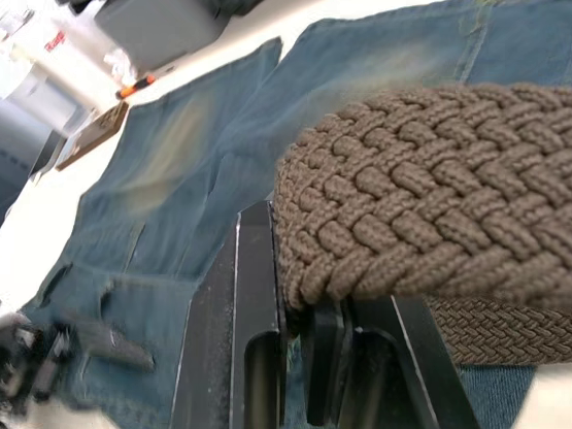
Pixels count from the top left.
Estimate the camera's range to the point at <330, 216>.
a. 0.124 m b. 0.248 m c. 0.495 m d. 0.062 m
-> d. 0.062 m
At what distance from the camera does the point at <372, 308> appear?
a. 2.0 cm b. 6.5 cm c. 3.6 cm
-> b. 6.5 cm
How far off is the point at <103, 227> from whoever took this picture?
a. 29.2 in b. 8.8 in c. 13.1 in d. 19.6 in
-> d. 19.6 in
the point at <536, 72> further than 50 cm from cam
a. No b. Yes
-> a. No
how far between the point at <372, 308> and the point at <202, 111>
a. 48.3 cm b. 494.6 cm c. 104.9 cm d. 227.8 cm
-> a. 48.3 cm
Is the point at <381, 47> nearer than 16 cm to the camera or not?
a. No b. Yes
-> a. No
